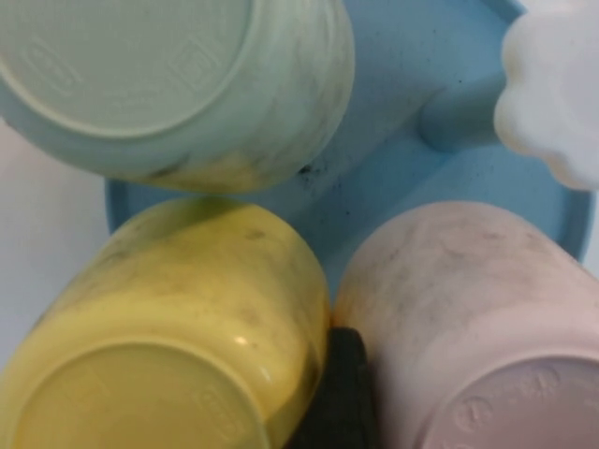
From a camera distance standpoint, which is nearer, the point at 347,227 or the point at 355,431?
the point at 355,431

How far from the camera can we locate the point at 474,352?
0.096m

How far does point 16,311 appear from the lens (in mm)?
231

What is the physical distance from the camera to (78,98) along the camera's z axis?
8.7 cm

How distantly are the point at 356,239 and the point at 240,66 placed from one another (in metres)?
0.140

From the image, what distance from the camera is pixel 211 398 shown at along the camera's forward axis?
0.089 meters

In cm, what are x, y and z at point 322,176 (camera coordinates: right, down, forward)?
(1.0, -2.3, 21.6)

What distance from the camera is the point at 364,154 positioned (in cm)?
21.5

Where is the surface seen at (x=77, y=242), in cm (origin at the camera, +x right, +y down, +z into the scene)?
(-8.7, 0.2, 22.7)

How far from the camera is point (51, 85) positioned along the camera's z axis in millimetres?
87

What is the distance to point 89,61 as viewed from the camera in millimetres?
86

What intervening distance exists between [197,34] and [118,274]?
46 millimetres

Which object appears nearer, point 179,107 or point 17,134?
point 179,107

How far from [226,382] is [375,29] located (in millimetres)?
159

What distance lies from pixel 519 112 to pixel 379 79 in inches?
5.06

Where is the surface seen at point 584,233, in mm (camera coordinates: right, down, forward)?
(108, -2, 214)

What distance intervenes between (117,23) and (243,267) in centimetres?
4.8

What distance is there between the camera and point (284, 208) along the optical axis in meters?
0.219

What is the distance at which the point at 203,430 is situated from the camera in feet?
0.296

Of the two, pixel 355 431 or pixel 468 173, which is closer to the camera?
pixel 355 431

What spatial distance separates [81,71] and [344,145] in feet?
0.453
